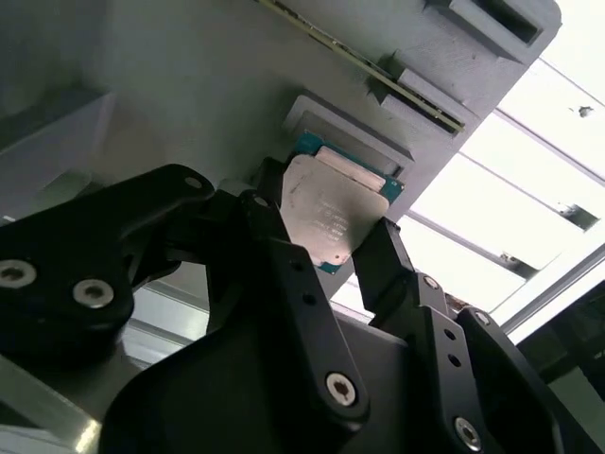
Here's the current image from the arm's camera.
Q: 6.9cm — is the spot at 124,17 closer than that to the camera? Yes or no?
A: No.
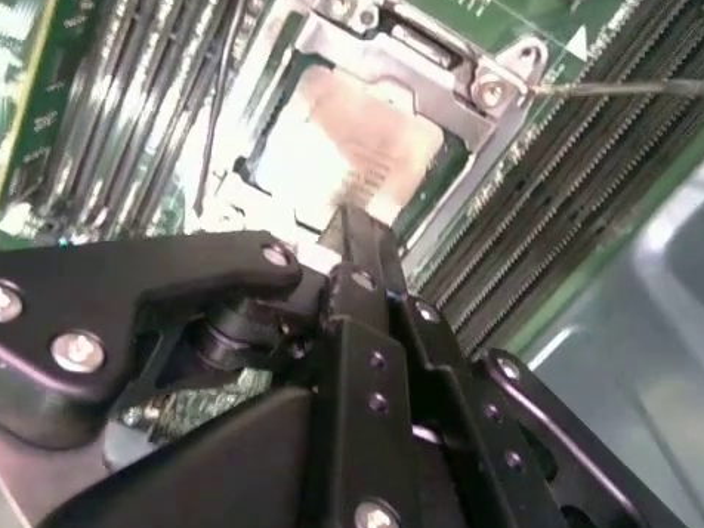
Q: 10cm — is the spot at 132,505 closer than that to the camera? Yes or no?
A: Yes.
